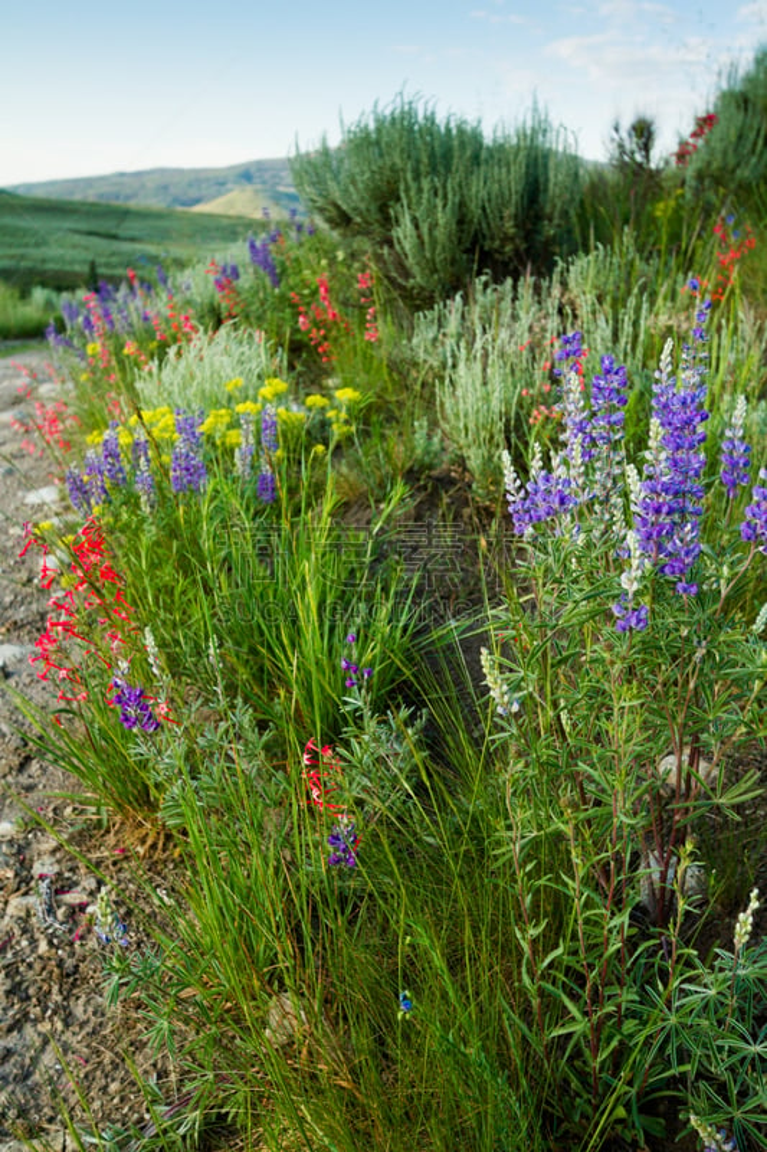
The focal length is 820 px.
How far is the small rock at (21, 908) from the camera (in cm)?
227.9
